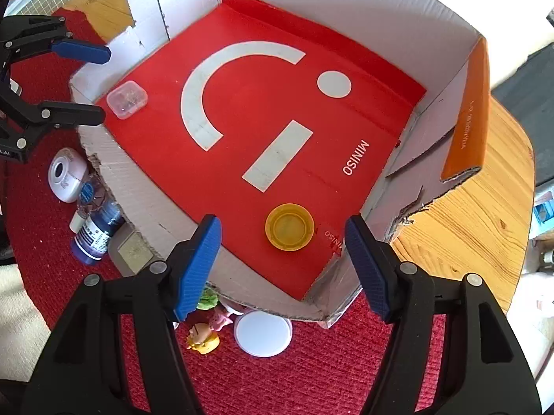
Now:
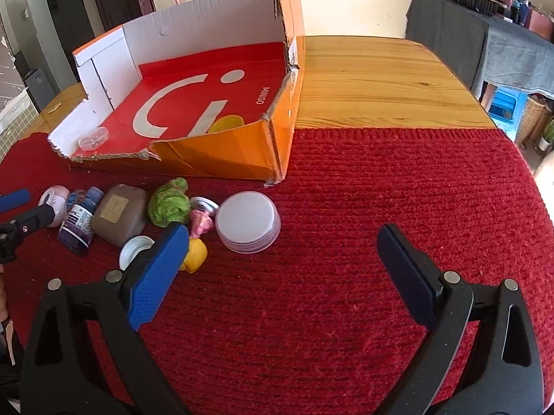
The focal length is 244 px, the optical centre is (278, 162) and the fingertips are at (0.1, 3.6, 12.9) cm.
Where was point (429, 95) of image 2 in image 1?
[494, 245]
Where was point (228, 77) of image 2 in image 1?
[329, 83]
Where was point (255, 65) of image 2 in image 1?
[369, 83]
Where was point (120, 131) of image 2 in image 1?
[164, 94]
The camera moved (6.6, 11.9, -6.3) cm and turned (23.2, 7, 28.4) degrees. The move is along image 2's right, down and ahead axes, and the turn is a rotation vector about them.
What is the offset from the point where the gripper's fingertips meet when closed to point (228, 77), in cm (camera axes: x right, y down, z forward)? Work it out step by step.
Match in image 1: (329, 83)
Lens distortion: small
With the camera's turn undone = (329, 83) rotated by (-23.2, -7, -28.4) degrees = (280, 175)
Disparity in y = 175 - 77 = 98 px
Pixels from centre = 175 - 162 = 13 px
Depth = (focal length * move down - pixels from centre * move ahead) / disparity = (244 * 11.9 - 13 * (-6.3)) / 98 = (2903.6 - (-81.9)) / 98 = 2985.5 / 98 = 30.5 cm
Right of the camera: about -6.6 cm
Down from the camera: about -11.3 cm
From the fingertips = (right, down, depth) - fingertips = (-6.6, -11.3, 30.5) - (0.1, 3.6, 12.9) = (-6.7, -14.9, 17.6) cm
Would the fingertips close on that exact spot? no
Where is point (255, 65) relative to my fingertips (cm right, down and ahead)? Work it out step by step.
Match in image 1: (369, 83)
Lens distortion: small
With the camera's turn undone = (369, 83) rotated by (-23.2, -7, -28.4) degrees = (312, 158)
Disparity in y = 158 - 65 = 93 px
Pixels from centre = 158 - 162 = -4 px
Depth = (focal length * move down - pixels from centre * move ahead) / disparity = (244 * 11.9 - (-4) * (-6.3)) / 93 = (2903.6 - 25.2) / 93 = 2878.4 / 93 = 31.0 cm
Right of the camera: about -3.0 cm
Down from the camera: about -13.1 cm
From the fingertips = (right, down, depth) - fingertips = (-3.0, -13.1, 31.0) - (0.1, 3.6, 12.9) = (-3.1, -16.7, 18.1) cm
Would the fingertips close on that exact spot? no
